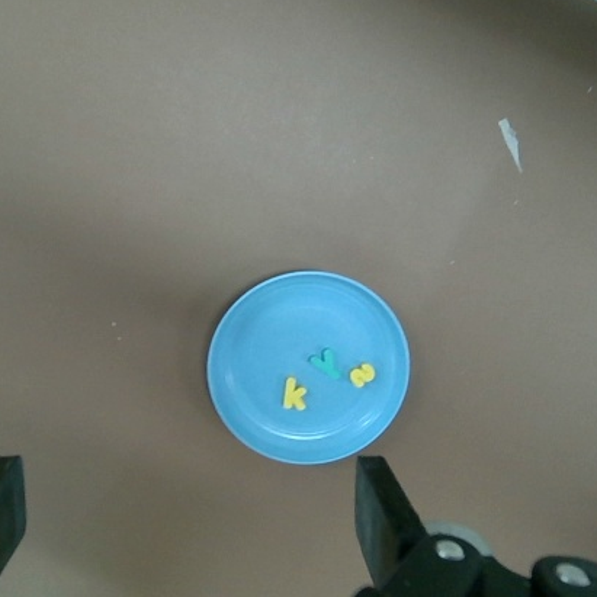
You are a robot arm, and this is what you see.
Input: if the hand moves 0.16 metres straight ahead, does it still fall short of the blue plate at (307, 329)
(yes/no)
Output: Yes.
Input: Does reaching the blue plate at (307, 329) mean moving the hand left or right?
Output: Right!
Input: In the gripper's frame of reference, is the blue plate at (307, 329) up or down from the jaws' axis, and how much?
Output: 0.047 metres down.
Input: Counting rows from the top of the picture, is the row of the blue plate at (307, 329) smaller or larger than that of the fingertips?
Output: Smaller.
